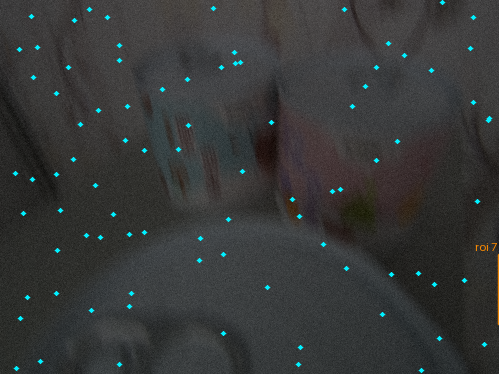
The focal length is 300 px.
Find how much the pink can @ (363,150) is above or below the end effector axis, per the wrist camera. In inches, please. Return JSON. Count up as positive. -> {"up_in": 1.8}
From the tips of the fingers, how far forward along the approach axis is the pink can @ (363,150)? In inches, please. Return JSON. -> {"estimate_in": 1.6}
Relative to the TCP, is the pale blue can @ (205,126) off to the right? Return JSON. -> {"estimate": false}
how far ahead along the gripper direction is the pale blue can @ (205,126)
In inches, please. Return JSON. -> {"estimate_in": 2.6}
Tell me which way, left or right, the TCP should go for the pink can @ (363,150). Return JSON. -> {"estimate": "right"}
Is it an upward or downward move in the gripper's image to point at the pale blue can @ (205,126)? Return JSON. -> {"estimate": "up"}
